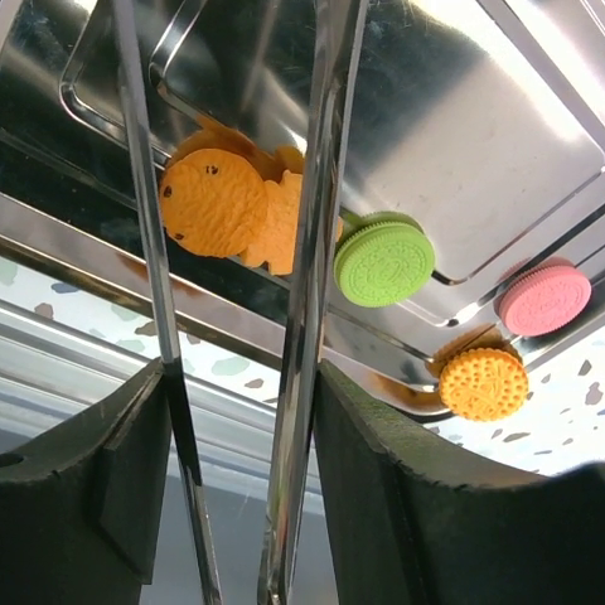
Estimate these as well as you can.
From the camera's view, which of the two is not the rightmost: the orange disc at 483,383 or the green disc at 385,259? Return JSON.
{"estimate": "the green disc"}
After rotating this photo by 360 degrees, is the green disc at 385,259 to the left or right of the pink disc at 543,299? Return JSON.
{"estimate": "left"}
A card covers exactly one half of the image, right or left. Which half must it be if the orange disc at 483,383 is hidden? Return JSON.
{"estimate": "right"}
